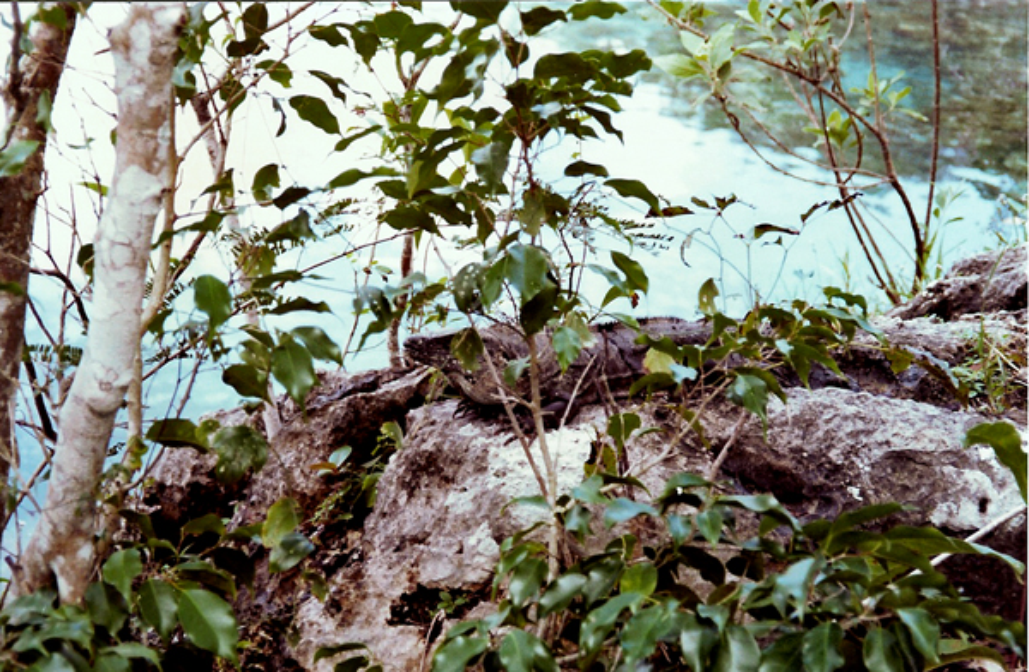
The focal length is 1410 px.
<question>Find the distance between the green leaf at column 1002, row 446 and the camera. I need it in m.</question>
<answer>1.63 metres</answer>
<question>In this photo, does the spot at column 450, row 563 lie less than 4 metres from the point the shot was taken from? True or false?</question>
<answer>true</answer>
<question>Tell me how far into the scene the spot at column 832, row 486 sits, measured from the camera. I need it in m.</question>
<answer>2.04 metres</answer>
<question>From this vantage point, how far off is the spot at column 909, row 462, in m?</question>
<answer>2.03 metres</answer>
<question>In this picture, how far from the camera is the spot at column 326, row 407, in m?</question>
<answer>2.36 metres</answer>
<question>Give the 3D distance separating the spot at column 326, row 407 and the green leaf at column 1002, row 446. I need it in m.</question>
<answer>1.14 metres</answer>
